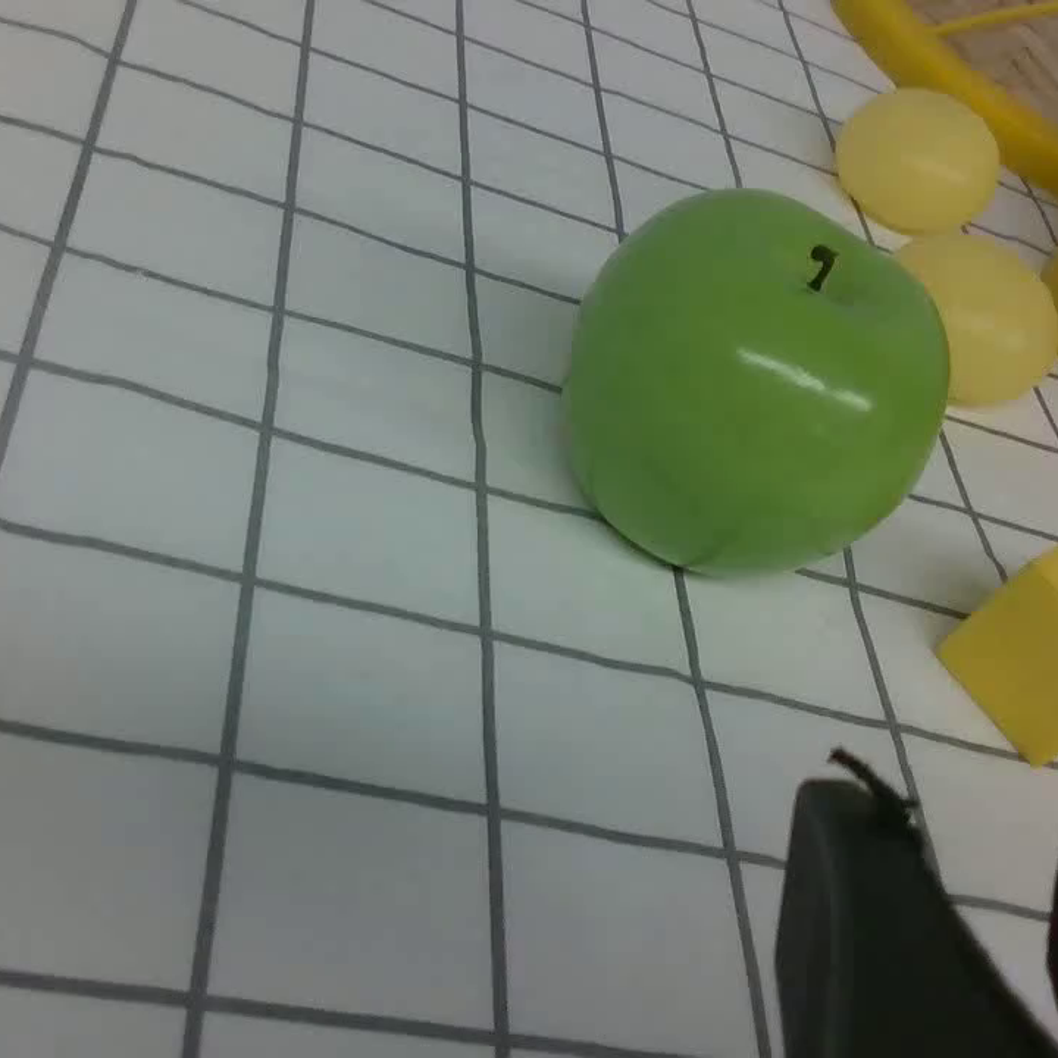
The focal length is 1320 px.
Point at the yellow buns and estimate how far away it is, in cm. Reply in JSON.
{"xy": [917, 157], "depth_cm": 42.7}
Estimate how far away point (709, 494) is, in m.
0.268
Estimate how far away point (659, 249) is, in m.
0.267
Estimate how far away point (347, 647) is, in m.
0.250
